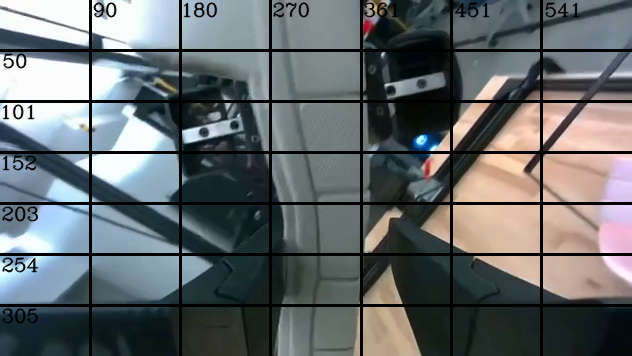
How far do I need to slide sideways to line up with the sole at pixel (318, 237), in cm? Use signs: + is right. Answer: -0.9
